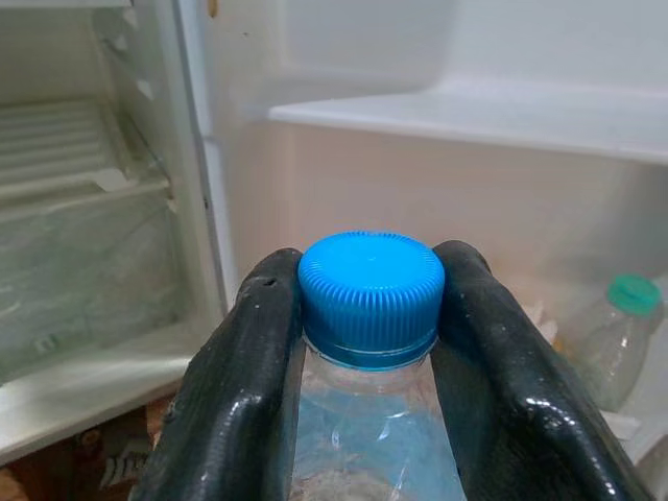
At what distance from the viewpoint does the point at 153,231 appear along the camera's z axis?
0.505 meters

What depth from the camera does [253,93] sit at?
0.810ft

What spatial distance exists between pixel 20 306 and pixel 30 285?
31 mm

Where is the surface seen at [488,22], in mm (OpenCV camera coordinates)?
(93, -132, 247)

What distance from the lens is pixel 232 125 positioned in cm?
24.3

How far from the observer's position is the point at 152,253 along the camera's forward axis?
52.3 centimetres

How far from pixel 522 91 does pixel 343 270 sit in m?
0.232

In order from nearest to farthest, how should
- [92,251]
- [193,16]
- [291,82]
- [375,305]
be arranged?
[375,305], [193,16], [291,82], [92,251]

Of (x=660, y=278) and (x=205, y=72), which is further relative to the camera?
(x=660, y=278)

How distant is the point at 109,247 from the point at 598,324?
19.87 inches

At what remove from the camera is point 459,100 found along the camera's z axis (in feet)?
0.816

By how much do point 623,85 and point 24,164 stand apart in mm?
533

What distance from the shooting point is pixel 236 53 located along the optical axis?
234mm

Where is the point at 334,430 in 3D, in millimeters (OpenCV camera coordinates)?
(0, 45, 100)

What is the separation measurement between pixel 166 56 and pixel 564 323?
15.31 inches

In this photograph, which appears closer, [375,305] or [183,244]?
[375,305]

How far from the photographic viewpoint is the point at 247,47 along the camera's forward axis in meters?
0.243

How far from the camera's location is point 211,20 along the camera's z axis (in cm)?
20.9

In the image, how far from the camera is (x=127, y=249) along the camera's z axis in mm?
503

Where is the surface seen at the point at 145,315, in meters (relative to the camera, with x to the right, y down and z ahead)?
(-0.257, 0.098, 0.573)

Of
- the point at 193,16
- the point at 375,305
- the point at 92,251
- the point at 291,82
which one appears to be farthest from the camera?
the point at 92,251

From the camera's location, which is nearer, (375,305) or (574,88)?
(375,305)

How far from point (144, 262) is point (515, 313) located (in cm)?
52.9
